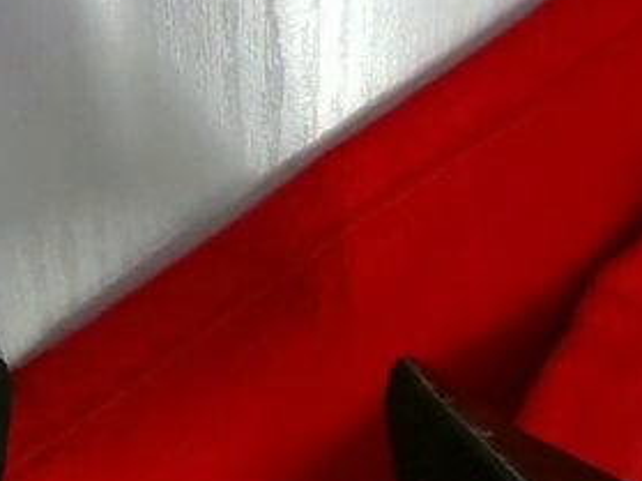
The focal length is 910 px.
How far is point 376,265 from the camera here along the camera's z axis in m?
0.16

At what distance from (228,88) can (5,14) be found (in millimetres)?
35

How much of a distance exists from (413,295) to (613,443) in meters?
0.07

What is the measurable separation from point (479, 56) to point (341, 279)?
43 mm

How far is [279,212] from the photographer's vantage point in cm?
14.8

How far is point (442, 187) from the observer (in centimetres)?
15.6

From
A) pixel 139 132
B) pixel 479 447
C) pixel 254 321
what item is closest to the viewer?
pixel 479 447

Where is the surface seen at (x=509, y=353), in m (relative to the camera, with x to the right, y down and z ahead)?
(0.037, 0.023, 0.187)

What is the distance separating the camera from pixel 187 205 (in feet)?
0.47

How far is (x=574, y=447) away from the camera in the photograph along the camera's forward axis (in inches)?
7.83

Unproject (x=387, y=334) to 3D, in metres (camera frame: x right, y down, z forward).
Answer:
(0.012, 0.017, 0.168)

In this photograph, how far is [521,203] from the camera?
6.53 inches

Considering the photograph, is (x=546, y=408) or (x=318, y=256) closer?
(x=318, y=256)

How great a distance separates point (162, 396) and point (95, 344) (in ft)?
0.05

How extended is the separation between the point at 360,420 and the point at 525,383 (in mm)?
39

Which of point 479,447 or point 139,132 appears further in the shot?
point 139,132

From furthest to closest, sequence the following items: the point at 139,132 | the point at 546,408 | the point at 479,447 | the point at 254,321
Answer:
the point at 546,408, the point at 254,321, the point at 139,132, the point at 479,447

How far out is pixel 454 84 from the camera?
14.9cm

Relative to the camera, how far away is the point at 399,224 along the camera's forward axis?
0.510 feet

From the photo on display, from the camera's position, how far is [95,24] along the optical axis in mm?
122

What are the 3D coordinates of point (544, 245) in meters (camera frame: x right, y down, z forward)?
(0.041, 0.001, 0.174)

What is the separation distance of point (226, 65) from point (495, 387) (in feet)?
0.31

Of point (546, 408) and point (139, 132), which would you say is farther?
point (546, 408)
